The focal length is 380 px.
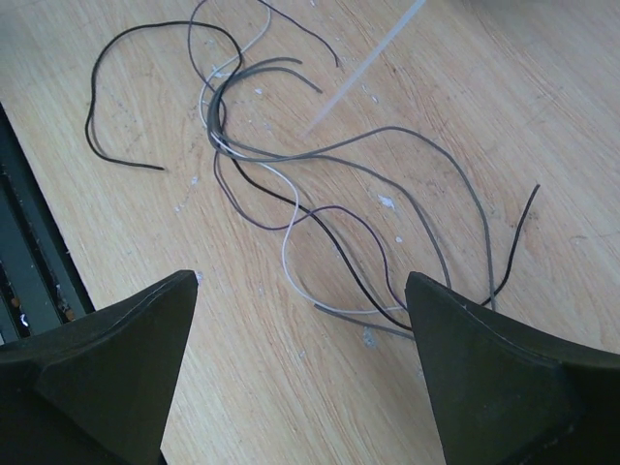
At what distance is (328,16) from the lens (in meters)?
0.391

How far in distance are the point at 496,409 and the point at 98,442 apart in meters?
0.086

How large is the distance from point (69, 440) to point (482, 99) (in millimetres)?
405

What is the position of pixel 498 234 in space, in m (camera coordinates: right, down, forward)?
(0.161, 0.000, 0.326)

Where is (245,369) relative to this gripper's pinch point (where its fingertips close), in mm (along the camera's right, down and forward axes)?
(-44, 82, 134)

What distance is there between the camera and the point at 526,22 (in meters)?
0.403

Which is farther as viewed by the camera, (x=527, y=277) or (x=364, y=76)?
(x=364, y=76)

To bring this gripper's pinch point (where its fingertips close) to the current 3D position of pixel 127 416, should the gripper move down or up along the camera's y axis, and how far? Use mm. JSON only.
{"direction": "down", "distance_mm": 28}

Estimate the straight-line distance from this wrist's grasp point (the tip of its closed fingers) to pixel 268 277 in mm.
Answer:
159

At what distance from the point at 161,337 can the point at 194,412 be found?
188mm

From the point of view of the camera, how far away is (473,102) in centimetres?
36.8

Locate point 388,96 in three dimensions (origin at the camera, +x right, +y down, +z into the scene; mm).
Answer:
(74, -133, 365)

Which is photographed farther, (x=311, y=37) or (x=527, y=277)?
(x=311, y=37)

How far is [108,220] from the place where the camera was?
1.024 feet

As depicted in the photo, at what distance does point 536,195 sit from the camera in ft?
1.117

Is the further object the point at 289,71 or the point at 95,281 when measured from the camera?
the point at 289,71

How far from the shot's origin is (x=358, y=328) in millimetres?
296

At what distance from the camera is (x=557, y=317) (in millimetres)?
307

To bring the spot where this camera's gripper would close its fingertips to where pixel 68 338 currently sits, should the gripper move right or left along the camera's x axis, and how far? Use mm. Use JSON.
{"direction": "left", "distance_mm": 47}

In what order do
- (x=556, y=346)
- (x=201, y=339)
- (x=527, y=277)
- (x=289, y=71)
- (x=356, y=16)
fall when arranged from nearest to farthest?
(x=556, y=346) → (x=201, y=339) → (x=527, y=277) → (x=289, y=71) → (x=356, y=16)

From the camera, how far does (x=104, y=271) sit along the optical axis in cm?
29.9

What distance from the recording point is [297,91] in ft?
1.184

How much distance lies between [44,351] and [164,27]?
1.290ft

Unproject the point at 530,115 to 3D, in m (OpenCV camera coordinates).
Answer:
(0.212, -0.116, 0.367)

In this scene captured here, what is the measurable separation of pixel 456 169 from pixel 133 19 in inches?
13.72

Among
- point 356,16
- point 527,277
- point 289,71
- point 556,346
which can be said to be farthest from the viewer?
point 356,16

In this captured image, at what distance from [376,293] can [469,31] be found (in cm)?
29.8
